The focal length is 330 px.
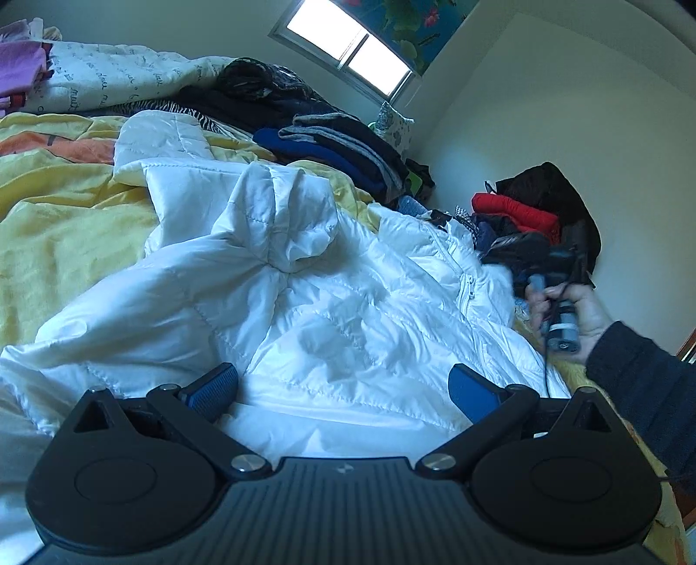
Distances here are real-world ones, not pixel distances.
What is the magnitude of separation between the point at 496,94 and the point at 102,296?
287.2 centimetres

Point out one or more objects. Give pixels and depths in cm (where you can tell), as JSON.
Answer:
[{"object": "white printed quilt", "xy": [113, 83], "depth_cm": 37.6}, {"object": "window", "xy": [348, 48]}, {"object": "white hooded puffer jacket", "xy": [326, 304], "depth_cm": 21.2}, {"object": "yellow bedcover", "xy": [65, 226], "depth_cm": 14.1}]

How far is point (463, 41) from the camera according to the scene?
191.6 centimetres

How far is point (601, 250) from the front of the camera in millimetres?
1629

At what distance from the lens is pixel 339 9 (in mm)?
1421

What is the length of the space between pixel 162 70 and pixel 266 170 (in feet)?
1.91

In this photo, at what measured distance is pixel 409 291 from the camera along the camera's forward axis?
0.31 meters

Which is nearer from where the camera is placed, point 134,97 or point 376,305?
point 376,305

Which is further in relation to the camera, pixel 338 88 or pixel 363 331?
pixel 338 88

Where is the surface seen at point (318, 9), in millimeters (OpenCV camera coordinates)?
(-145, -1628, 1378)

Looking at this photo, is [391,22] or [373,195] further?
[391,22]

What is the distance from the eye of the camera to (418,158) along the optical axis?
256.0 centimetres

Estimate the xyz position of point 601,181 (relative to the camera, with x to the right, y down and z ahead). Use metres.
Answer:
(1.751, -0.728, 1.609)

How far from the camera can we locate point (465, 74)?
219.5 centimetres

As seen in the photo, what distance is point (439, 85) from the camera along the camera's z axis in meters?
2.18

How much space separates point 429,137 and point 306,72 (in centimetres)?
129.2

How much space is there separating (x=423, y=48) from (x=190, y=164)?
8.124 feet

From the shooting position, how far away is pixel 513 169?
203.1 centimetres
